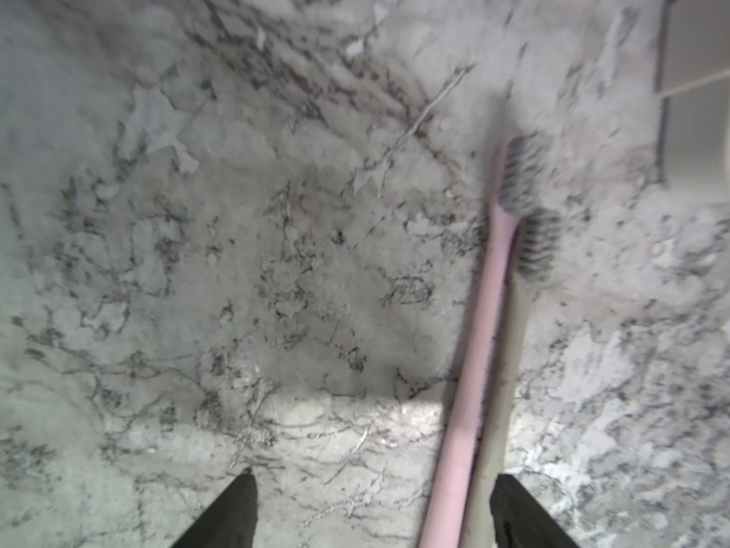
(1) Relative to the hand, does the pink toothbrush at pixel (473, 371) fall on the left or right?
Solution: Right.
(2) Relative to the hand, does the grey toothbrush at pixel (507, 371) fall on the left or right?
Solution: Right.
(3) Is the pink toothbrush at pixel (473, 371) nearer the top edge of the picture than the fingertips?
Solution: Yes.
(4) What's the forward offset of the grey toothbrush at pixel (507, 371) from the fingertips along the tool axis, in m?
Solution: 0.024m.
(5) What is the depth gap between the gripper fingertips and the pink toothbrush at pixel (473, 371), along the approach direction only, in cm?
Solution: 2.4cm.
